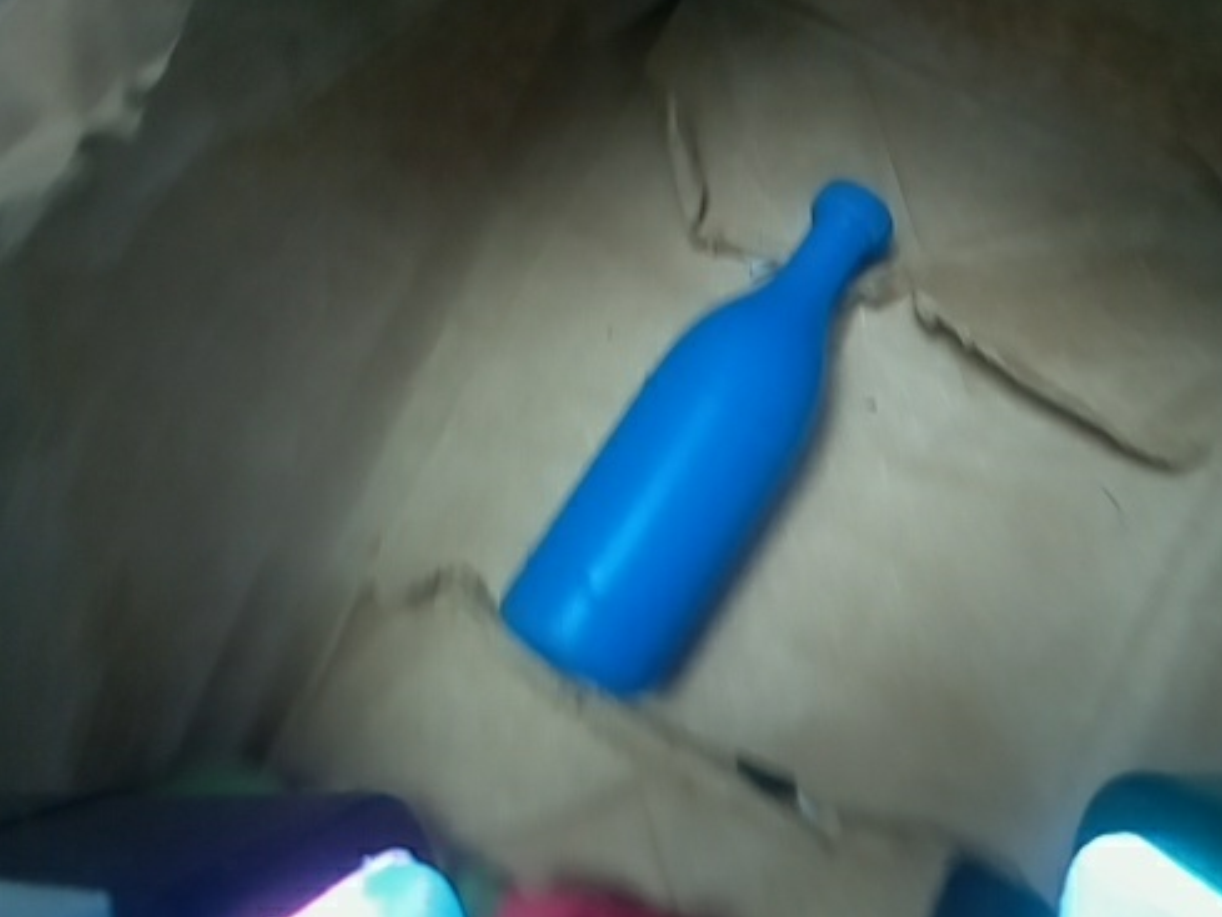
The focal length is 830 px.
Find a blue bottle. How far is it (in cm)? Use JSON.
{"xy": [618, 585], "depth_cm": 14.8}
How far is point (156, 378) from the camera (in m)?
0.137
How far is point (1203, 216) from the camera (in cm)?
17.4
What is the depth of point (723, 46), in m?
0.179
